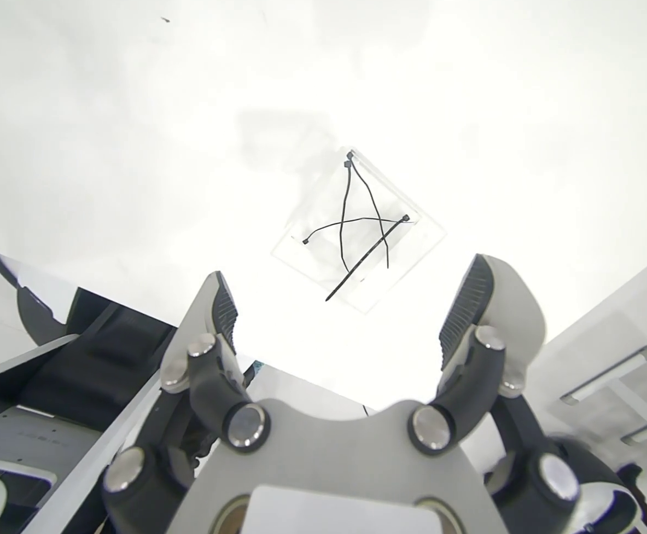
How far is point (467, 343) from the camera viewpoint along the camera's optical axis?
0.243ft

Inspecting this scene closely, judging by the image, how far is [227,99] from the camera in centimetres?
16.9

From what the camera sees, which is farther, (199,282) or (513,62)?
(199,282)

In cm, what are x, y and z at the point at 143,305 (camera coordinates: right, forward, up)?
(-17.4, 25.5, -3.6)

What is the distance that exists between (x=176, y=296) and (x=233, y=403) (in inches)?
8.43

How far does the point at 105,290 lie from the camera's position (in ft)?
0.81

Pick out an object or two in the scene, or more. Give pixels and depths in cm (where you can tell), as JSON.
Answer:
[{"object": "white table", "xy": [135, 121], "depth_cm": 17.9}, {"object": "clear square tray", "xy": [419, 242]}]

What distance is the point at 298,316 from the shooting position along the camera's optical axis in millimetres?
258

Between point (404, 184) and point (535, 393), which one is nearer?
point (404, 184)

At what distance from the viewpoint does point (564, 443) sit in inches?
56.05

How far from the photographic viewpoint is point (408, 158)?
0.18 meters

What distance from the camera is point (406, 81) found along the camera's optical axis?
0.516 feet

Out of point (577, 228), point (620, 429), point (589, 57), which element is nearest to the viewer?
point (589, 57)

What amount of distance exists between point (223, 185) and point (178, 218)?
5.0 centimetres

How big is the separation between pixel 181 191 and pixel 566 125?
302 mm

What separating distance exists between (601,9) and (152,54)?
0.957 ft

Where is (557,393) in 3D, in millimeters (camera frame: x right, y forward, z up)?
(1298, 1287, -696)

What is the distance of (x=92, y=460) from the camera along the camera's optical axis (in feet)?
1.22
